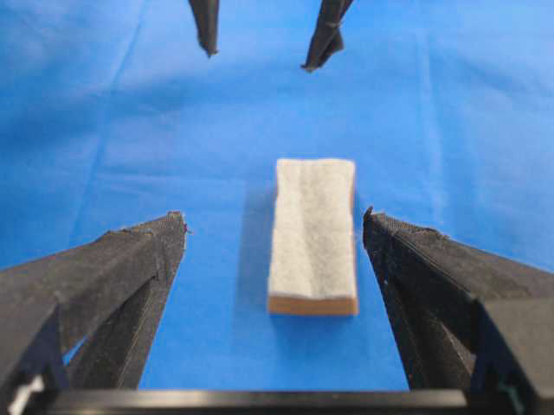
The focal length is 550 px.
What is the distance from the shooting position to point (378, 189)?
0.402 m

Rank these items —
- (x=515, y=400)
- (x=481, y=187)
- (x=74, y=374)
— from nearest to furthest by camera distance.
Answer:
(x=515, y=400)
(x=74, y=374)
(x=481, y=187)

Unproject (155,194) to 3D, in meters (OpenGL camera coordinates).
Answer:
(-0.083, 0.007, -0.409)

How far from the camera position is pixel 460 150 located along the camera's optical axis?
1.374 feet

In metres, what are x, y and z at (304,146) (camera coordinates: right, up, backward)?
(0.029, 0.045, -0.429)

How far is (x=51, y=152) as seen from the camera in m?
0.436

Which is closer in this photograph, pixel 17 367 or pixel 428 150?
pixel 17 367

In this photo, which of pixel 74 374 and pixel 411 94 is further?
pixel 411 94

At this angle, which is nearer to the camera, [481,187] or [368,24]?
[481,187]

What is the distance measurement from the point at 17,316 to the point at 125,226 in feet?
1.018

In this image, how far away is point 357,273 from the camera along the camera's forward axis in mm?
363

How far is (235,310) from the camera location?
0.354 m

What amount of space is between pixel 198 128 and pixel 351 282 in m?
0.192

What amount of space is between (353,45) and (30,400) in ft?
1.503

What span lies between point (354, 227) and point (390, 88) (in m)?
0.143

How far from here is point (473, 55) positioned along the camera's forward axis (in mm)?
478

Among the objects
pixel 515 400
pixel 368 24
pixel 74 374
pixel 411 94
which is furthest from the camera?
pixel 368 24

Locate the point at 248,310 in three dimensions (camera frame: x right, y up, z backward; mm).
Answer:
(-12, -69, -353)

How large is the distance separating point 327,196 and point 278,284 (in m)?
0.071

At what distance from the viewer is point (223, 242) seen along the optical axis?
38.4cm

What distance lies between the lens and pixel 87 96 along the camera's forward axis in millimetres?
472

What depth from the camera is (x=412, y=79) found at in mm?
465
